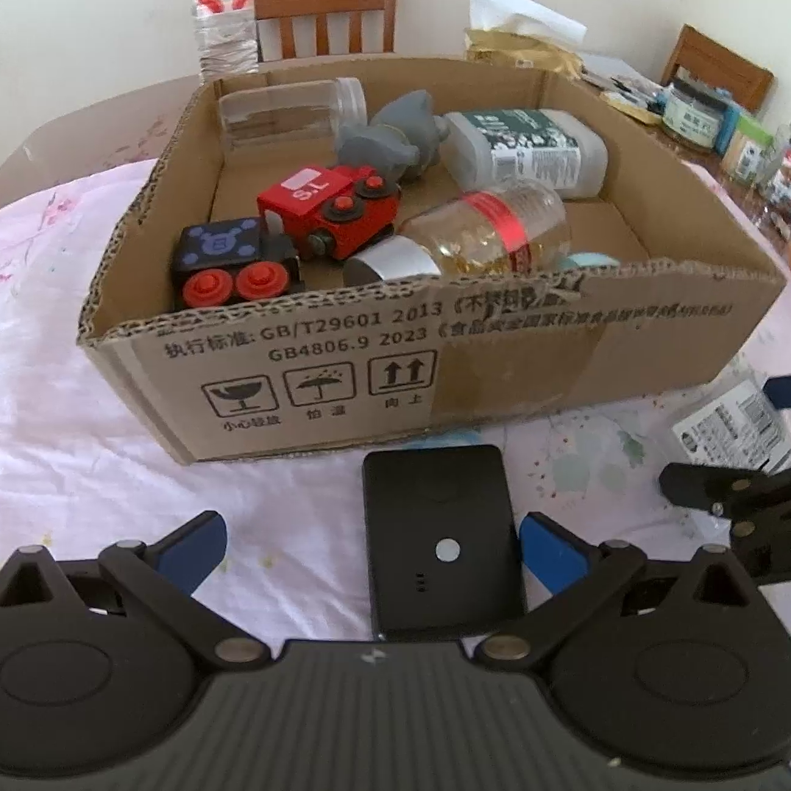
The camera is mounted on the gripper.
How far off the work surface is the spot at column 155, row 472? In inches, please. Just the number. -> 0.0
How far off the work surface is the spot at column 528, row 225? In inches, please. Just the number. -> 2.1
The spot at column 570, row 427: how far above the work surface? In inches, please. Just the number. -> 0.0
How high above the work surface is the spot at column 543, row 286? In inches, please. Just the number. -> 3.0
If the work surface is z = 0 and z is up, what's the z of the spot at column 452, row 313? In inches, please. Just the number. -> 2.7
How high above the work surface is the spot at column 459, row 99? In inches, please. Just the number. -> 1.3
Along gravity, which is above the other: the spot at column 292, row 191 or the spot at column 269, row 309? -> spot at column 269, row 309
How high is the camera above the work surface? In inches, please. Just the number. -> 6.1
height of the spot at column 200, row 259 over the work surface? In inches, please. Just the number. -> 1.7
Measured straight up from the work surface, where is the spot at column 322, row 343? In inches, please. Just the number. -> 2.4
